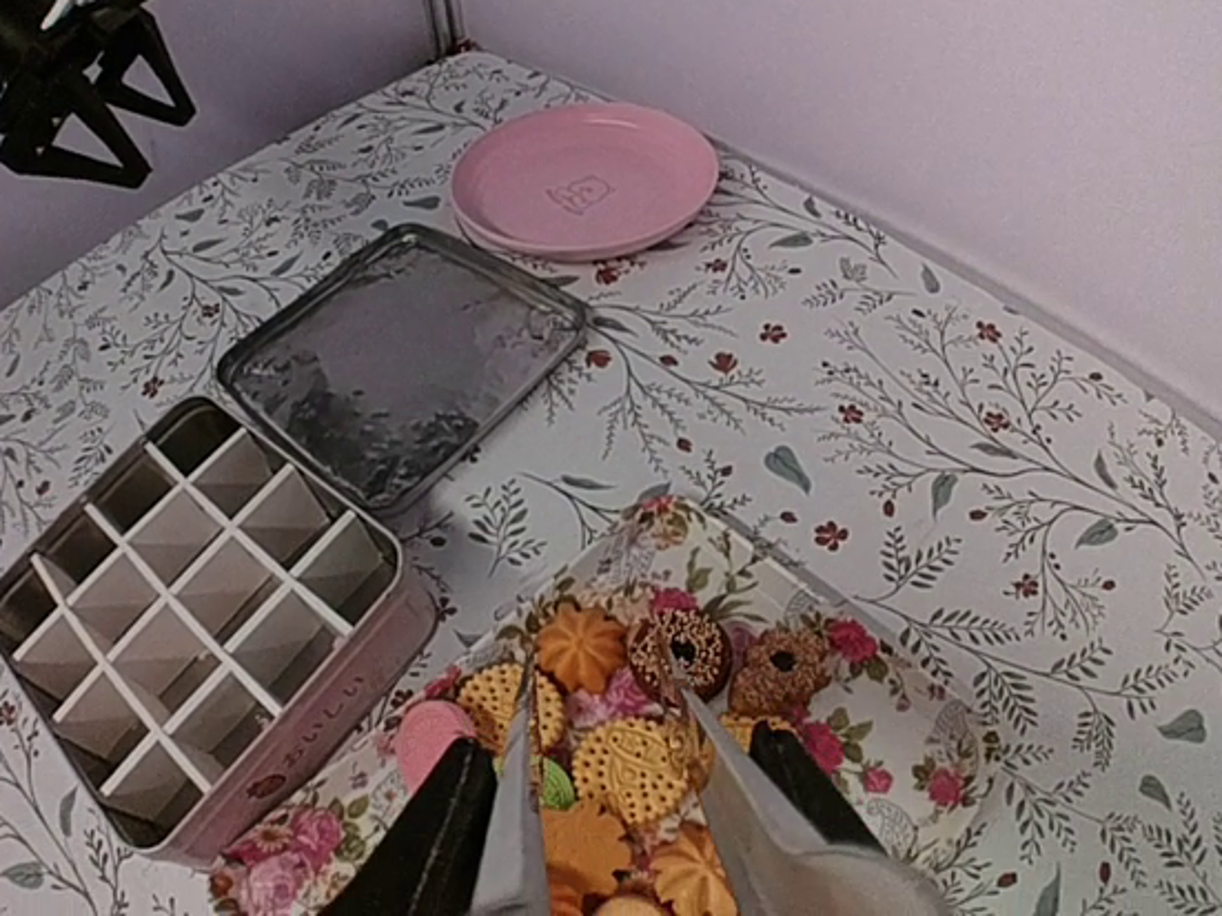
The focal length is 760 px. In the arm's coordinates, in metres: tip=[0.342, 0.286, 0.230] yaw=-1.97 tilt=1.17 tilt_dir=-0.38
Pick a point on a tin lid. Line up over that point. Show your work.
Tin lid: pixel (395, 362)
Spot straight below the gripper: (645, 877)
Gap right in the picture ≈ -0.143 m
Gap up in the picture ≈ 0.287 m
Picture right, in the arm's axes = (cos(yaw), sin(yaw)) = (cos(-1.97), sin(-1.97)) = (-0.389, -0.921)
Picture up, in the arm's axes = (-sin(yaw), cos(yaw)) = (0.921, -0.389)
Move = gap right * picture right + gap up * picture up = -0.143 * (-0.389, -0.921) + 0.287 * (0.921, -0.389) = (0.320, 0.020) m
Target = tip + move = (0.342, 0.286) + (0.320, 0.020) = (0.662, 0.306) m
Distance to move = sqrt(0.320^2 + 0.020^2) = 0.321 m
Lined up before the move (within 0.02 m)? 0.321 >= 0.02, so no
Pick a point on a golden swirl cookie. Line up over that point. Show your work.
Golden swirl cookie: pixel (626, 770)
Spot straight below the gripper: (645, 877)
Gap right in the picture ≈ -0.006 m
Gap up in the picture ≈ 0.045 m
Picture right, in the arm's axes = (cos(yaw), sin(yaw)) = (cos(-1.97), sin(-1.97)) = (-0.389, -0.921)
Picture up, in the arm's axes = (-sin(yaw), cos(yaw)) = (0.921, -0.389)
Move = gap right * picture right + gap up * picture up = -0.006 * (-0.389, -0.921) + 0.045 * (0.921, -0.389) = (0.044, -0.012) m
Target = tip + move = (0.342, 0.286) + (0.044, -0.012) = (0.386, 0.274) m
Distance to move = sqrt(0.044^2 + (-0.012)^2) = 0.046 m
Lined up before the move (within 0.02 m)? 0.046 >= 0.02, so no
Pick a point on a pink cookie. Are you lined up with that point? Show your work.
Pink cookie: pixel (415, 737)
Spot straight below the gripper: (645, 877)
Gap right in the picture ≈ -0.094 m
Gap up in the picture ≈ 0.057 m
Picture right, in the arm's axes = (cos(yaw), sin(yaw)) = (cos(-1.97), sin(-1.97)) = (-0.389, -0.921)
Picture up, in the arm's axes = (-sin(yaw), cos(yaw)) = (0.921, -0.389)
Move = gap right * picture right + gap up * picture up = -0.094 * (-0.389, -0.921) + 0.057 * (0.921, -0.389) = (0.089, 0.064) m
Target = tip + move = (0.342, 0.286) + (0.089, 0.064) = (0.431, 0.350) m
Distance to move = sqrt(0.089^2 + 0.064^2) = 0.110 m
Lined up (within 0.02 m)? 0.110 >= 0.02, so no
